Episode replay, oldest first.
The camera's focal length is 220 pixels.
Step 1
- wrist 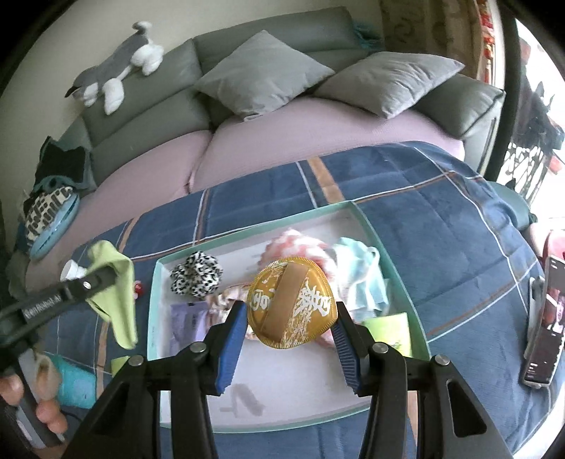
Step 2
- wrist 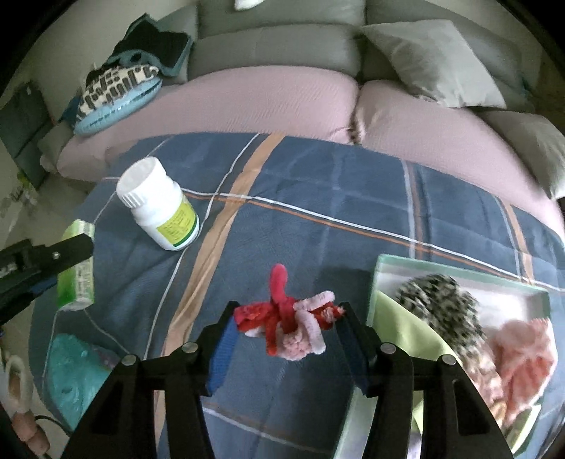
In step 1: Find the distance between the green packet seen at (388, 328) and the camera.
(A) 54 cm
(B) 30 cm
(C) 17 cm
(C)
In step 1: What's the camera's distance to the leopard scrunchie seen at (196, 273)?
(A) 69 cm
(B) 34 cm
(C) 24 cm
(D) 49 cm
(C)
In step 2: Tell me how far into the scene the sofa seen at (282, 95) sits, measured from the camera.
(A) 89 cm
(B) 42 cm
(B)
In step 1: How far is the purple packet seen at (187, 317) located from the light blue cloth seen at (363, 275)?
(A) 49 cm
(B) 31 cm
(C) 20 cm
(C)
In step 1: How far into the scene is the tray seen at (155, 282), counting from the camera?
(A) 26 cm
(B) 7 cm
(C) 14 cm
(A)
